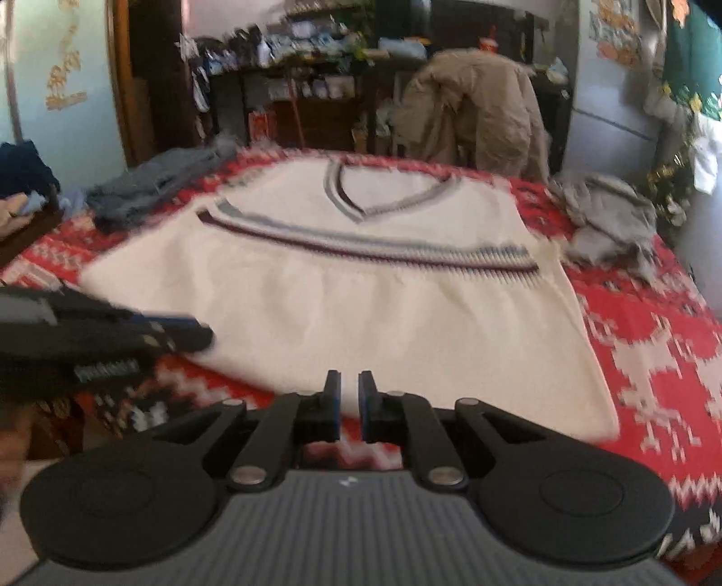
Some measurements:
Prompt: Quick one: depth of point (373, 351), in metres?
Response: 0.204 metres.

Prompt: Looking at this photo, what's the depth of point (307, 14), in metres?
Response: 1.549 metres.

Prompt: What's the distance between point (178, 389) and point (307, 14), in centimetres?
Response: 230.1 centimetres.

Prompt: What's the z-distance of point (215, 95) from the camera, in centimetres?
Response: 188.4 centimetres.

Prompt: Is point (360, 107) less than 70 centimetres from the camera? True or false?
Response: False.

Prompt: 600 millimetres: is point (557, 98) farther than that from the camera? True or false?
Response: True.

